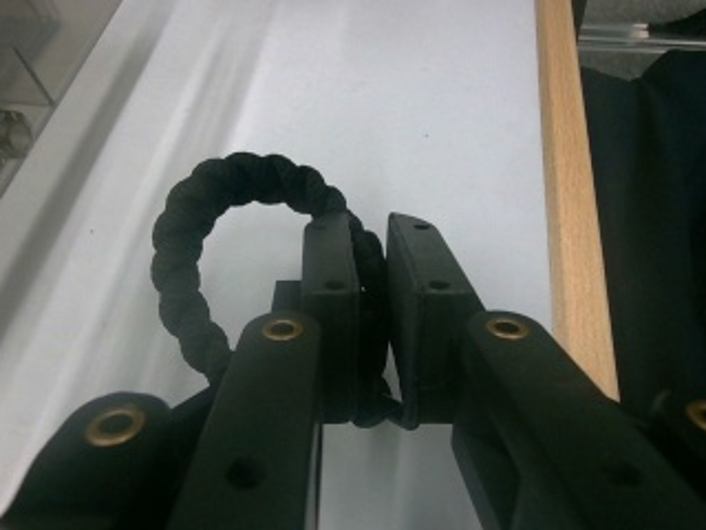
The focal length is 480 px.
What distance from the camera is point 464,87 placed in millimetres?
169

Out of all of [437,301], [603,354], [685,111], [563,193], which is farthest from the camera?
[685,111]

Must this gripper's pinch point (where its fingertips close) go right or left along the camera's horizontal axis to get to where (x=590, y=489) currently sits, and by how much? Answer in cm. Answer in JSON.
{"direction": "right", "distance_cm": 1.8}

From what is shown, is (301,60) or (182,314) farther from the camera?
(301,60)

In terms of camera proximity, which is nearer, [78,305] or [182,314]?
[182,314]

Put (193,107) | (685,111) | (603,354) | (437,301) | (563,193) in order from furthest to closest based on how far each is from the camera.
(685,111)
(193,107)
(563,193)
(603,354)
(437,301)

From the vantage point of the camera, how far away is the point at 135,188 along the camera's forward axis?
15.3 centimetres

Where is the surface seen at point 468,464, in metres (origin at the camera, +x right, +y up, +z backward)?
(0.019, -0.032, -0.078)

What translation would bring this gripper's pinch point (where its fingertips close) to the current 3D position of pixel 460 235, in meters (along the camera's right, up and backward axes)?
(0.025, 0.011, -0.027)

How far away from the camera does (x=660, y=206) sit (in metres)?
0.232

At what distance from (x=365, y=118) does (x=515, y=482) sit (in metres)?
0.128

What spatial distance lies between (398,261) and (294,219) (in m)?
0.058

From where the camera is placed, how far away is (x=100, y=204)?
15.1 centimetres

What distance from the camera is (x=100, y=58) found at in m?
0.188

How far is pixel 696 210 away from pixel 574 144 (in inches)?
4.69

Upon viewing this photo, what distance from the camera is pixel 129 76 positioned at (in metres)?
0.181

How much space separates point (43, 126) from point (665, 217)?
0.871 feet

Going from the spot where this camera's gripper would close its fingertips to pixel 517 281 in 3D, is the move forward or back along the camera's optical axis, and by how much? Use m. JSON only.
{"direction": "forward", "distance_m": 0.019}

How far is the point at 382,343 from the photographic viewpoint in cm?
9.5

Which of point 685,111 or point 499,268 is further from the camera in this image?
point 685,111

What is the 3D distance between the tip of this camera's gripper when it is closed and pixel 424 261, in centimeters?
2.5

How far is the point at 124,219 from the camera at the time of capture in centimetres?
14.7

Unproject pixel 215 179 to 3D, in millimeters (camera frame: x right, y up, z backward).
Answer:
(-27, 16, -92)

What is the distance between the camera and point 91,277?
13.7 cm

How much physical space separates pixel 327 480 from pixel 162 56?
16.8 centimetres

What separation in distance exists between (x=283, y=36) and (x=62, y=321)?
132mm

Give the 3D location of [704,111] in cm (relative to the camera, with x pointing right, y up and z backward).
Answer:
(19.7, 8.6, -27.4)
